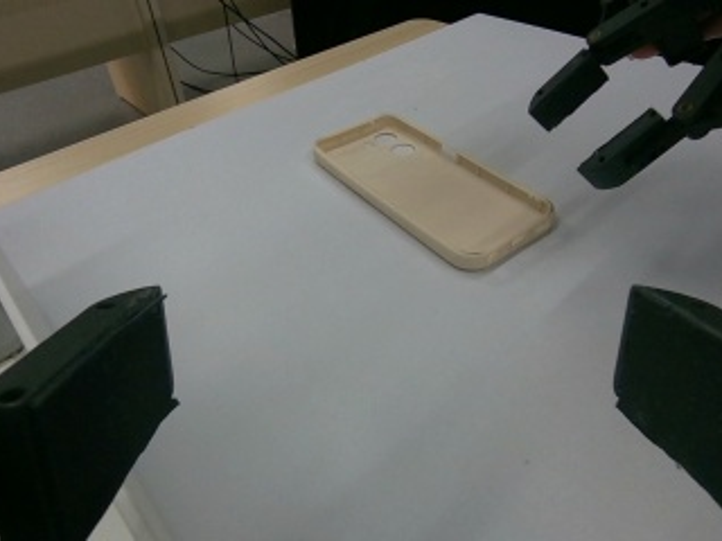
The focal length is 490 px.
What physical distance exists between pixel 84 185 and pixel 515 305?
1.018 ft

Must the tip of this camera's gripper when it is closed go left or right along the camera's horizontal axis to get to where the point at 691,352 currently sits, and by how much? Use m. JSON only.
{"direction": "right", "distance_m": 0.045}

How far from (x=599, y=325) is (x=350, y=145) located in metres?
0.22

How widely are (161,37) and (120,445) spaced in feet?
5.78

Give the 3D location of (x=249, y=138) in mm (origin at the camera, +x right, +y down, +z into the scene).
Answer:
(-91, -108, 398)

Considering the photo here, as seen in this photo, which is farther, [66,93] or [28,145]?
[66,93]

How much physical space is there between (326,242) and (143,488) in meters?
0.16

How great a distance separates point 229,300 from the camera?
26.7 centimetres

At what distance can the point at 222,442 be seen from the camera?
20.6cm

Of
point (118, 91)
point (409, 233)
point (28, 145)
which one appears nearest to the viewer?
point (409, 233)

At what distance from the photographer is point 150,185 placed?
35.1cm

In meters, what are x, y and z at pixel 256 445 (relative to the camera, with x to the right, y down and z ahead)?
(-0.044, 0.074, 0.206)

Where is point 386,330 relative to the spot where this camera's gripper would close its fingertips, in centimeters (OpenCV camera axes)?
(0.5, 2.3, 13.6)

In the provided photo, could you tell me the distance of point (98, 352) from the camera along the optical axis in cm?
7.0

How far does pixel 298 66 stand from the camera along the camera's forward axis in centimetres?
55.9

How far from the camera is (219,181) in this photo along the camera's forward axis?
1.159 feet

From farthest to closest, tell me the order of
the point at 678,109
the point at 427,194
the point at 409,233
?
1. the point at 427,194
2. the point at 409,233
3. the point at 678,109

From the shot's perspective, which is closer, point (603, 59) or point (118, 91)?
point (603, 59)

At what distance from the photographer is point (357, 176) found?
13.76 inches

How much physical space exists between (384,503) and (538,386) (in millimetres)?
88

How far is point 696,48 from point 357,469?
0.838ft

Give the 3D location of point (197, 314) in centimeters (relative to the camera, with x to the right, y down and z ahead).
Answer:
(-8.7, 2.4, 26.0)

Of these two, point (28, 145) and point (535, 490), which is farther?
point (28, 145)

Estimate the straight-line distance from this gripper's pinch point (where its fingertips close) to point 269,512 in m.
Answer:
0.12

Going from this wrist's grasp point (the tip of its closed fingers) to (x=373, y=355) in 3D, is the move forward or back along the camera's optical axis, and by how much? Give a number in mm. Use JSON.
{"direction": "forward", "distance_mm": 125}

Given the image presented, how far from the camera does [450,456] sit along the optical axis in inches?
7.90

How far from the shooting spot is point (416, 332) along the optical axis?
0.25 meters
